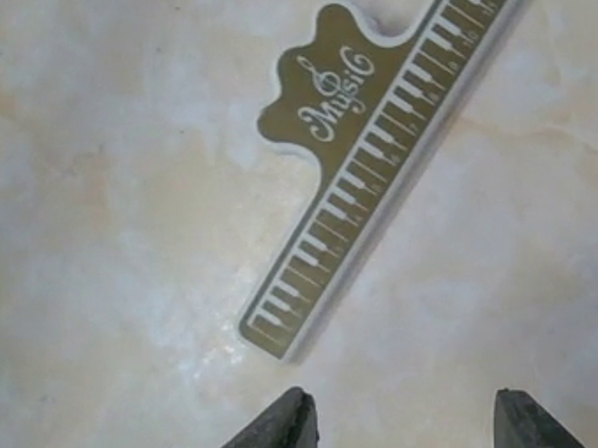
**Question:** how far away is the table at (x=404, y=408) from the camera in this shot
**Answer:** It's about 8.3 inches away.

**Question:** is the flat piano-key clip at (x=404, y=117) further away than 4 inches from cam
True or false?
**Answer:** true

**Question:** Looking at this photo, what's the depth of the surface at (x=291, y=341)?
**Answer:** Estimated at 9.0 inches.

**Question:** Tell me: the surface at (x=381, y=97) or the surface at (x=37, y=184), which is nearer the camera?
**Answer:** The surface at (x=381, y=97) is closest.

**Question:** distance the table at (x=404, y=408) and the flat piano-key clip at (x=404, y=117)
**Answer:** Approximately 3.2 inches.

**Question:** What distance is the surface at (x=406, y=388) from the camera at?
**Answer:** Around 8.3 inches.

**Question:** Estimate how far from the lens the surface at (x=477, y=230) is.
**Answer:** 8.0 inches from the camera.

